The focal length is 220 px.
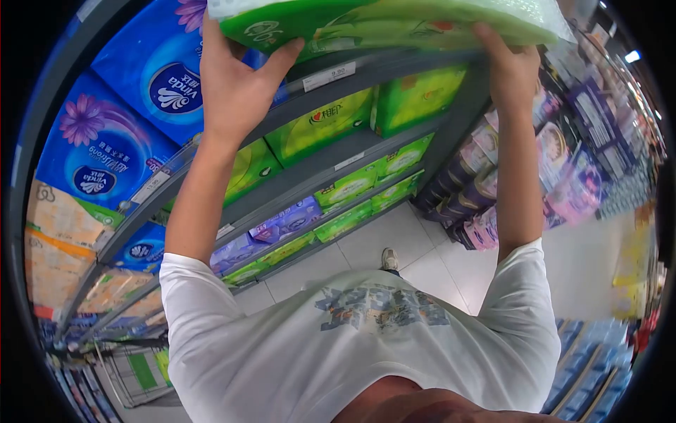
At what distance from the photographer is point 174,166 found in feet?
0.929

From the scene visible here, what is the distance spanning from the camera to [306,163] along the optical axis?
70.6 cm

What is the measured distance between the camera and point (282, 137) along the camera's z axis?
1.740 ft

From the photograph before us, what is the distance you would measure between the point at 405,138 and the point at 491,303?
2.050 feet

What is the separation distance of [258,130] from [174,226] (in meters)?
0.211

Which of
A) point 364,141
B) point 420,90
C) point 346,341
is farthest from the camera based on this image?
point 364,141

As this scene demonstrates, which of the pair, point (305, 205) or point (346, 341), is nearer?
point (346, 341)

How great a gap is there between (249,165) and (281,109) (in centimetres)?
26.3

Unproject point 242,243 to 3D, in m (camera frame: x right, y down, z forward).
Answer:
(-0.362, 0.105, 0.719)

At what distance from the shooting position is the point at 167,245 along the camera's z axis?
0.694 ft

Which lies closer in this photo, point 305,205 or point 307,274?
point 305,205

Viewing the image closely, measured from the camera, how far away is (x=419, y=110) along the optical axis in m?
0.609

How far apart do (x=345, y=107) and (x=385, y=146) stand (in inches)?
8.12

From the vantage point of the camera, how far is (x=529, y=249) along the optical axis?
22.0cm

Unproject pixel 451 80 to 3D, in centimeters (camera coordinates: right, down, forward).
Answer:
(34.5, -42.3, 52.9)

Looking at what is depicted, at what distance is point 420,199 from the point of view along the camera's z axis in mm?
1376

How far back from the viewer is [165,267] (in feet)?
0.686

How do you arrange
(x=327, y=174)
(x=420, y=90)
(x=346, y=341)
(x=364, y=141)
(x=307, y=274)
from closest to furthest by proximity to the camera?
(x=346, y=341) < (x=420, y=90) < (x=327, y=174) < (x=364, y=141) < (x=307, y=274)

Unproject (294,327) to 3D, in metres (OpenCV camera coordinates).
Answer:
(-0.063, 0.145, 0.246)

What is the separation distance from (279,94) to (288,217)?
521 millimetres

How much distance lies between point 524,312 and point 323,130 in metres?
0.623

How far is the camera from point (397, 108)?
555mm

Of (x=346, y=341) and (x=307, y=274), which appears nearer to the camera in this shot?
(x=346, y=341)
